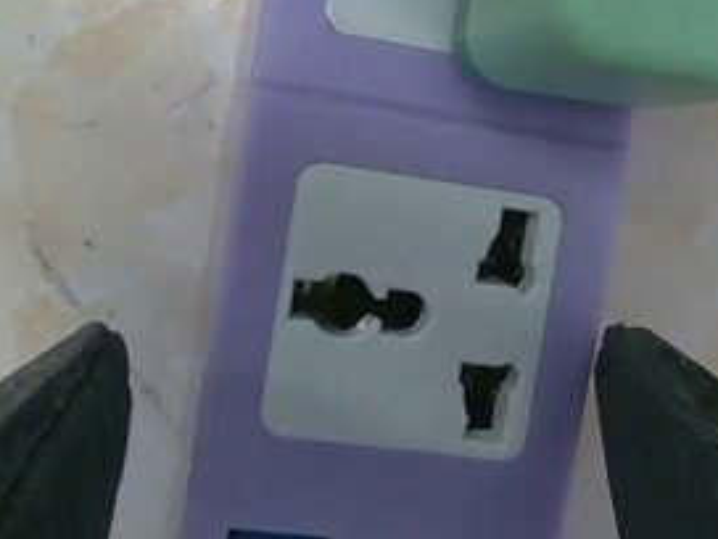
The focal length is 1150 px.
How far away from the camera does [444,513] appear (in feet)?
0.47

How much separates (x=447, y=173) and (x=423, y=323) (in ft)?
0.06

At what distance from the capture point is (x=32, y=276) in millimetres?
164

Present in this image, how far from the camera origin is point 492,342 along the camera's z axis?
142mm

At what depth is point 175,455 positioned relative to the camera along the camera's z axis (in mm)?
171

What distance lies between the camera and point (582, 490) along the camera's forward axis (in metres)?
0.18

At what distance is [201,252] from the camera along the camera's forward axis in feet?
0.55

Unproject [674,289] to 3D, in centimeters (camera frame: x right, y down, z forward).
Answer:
(5.0, 0.3, 17.8)

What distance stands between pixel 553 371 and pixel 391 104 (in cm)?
3.9

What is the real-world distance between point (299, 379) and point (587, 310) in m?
0.04

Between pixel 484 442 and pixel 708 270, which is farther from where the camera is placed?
pixel 708 270

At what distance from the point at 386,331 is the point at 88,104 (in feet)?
0.18

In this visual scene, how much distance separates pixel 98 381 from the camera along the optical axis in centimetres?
13.4

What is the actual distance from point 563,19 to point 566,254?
0.05 m

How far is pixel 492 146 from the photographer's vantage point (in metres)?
0.14

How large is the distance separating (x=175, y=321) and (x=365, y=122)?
0.05 meters

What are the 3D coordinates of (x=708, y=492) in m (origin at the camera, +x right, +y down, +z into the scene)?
(0.031, 0.019, 0.101)

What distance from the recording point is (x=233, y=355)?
0.14 metres

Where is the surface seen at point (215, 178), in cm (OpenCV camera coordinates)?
(-2.1, -1.3, 16.6)
